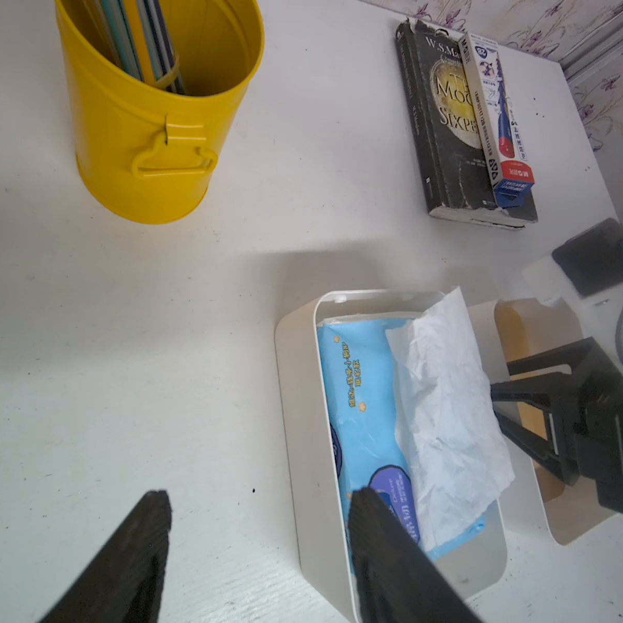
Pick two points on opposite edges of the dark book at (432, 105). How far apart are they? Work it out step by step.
Actual size ~ 23.0 cm
Opposite edges: (396, 31), (489, 224)
Size in the image = sqrt((489 - 396)**2 + (224 - 31)**2) = 214 px
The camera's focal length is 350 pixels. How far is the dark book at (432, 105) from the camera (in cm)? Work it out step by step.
Distance from the camera = focal length * actual size / size in the image = 350 * 23.0 / 214 = 37.6 cm
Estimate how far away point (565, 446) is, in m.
0.215
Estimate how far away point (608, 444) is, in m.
0.196
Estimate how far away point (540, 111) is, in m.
0.503
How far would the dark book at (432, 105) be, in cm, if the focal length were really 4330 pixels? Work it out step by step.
Distance from the camera = focal length * actual size / size in the image = 4330 * 23.0 / 214 = 465.4 cm
